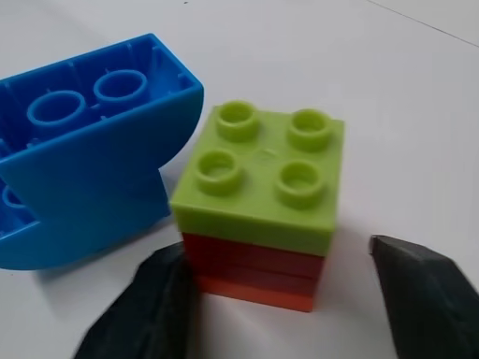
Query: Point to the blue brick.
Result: <75, 179>
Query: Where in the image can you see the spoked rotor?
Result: I can't spot any spoked rotor.
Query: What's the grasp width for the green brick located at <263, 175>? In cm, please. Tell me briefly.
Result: Maybe 3.1 cm.
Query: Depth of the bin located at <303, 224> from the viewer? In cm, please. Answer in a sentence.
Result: I can't spot any bin.
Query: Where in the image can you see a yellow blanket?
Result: There isn't a yellow blanket in this view.
